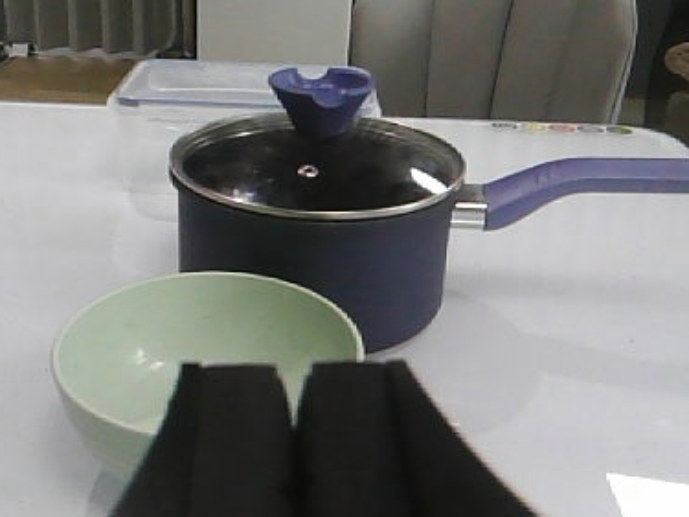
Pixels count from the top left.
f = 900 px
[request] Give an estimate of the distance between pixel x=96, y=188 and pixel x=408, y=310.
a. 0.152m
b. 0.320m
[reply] b
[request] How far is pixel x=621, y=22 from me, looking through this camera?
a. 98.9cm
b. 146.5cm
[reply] b
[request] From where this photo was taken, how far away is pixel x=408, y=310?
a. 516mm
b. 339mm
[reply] a
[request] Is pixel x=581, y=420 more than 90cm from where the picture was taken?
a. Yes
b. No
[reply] b
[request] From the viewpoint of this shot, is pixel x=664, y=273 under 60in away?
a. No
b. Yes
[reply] b
